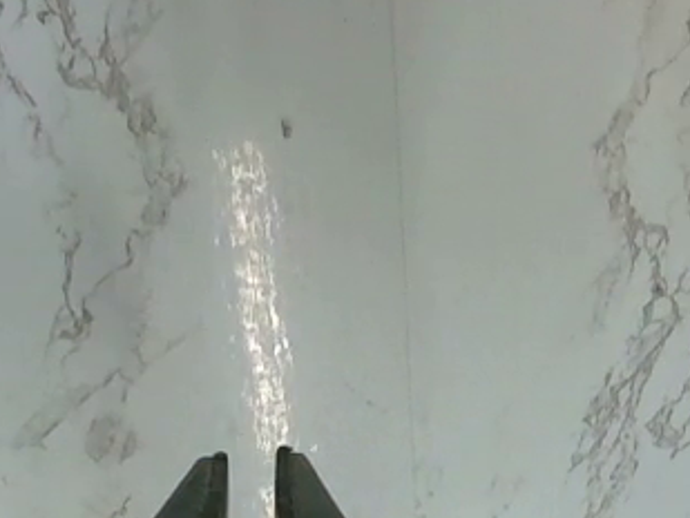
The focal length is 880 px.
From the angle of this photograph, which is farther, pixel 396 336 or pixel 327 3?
pixel 396 336

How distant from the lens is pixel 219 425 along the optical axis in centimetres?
21.4

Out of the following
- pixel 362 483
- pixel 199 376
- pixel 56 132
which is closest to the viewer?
pixel 56 132

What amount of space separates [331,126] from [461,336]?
6.5 centimetres

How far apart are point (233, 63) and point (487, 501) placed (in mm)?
138

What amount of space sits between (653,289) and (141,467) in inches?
5.80

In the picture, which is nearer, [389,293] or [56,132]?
[56,132]

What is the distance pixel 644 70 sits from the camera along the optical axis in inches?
9.27

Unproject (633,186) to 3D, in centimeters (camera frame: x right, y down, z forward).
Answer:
(7.5, -1.8, 24.1)

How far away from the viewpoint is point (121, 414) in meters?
0.205

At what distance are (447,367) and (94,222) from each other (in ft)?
0.325

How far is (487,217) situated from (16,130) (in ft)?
0.379

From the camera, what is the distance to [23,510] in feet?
0.658

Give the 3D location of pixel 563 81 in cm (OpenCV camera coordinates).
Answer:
(5.3, -4.3, 22.8)

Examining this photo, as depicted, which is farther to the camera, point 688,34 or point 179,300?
point 688,34

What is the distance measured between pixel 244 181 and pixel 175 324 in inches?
1.46

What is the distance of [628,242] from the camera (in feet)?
0.803

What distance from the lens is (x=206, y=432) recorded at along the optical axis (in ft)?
0.699

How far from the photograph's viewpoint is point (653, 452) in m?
0.264

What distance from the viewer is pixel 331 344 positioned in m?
0.220

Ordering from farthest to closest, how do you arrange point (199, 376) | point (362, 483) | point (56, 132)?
point (362, 483)
point (199, 376)
point (56, 132)

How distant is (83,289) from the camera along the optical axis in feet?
0.643

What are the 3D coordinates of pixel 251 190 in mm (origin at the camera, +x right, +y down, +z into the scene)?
(-22, -15, 205)
